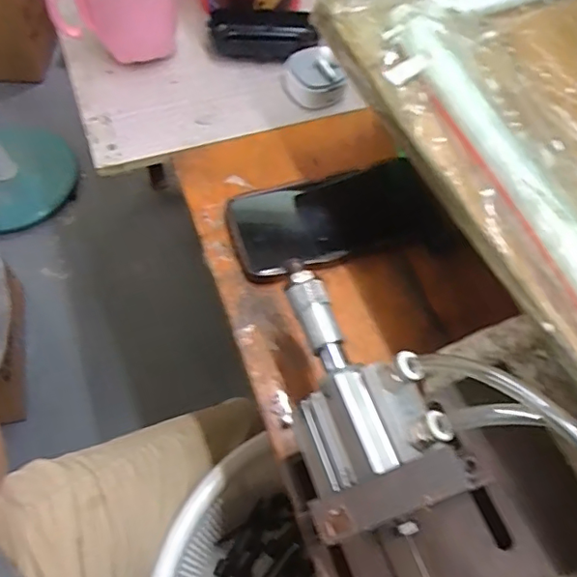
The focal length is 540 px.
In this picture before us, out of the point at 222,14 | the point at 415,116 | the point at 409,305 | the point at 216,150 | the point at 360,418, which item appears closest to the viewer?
the point at 360,418

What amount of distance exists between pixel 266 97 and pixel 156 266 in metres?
0.864

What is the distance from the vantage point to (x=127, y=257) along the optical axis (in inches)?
50.94

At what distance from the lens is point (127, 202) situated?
131.2 cm

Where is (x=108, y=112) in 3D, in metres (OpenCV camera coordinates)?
(-0.164, -0.161, 0.486)

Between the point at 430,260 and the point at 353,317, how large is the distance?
0.074 meters

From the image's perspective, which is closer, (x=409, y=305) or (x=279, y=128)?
(x=409, y=305)

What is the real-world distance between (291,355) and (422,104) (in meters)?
0.185

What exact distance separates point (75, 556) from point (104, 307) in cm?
86.9

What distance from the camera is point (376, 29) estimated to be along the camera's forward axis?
34.6 centimetres

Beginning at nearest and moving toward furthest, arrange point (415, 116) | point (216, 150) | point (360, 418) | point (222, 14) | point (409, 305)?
1. point (360, 418)
2. point (415, 116)
3. point (409, 305)
4. point (216, 150)
5. point (222, 14)

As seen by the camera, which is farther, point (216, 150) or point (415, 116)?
point (216, 150)

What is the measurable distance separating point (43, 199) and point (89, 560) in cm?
102.5

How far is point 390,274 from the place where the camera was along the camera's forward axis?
16.32 inches

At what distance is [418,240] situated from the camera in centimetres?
41.9

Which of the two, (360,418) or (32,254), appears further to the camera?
(32,254)

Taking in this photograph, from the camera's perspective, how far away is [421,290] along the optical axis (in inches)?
16.10

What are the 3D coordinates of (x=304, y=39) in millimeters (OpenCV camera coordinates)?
(16, -242, 520)

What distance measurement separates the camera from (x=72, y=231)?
128.6 centimetres

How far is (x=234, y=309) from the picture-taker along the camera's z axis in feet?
1.306

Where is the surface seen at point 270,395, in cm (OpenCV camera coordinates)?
(-1.3, 7.2, 36.9)

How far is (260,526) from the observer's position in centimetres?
58.8

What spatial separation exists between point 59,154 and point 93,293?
397mm
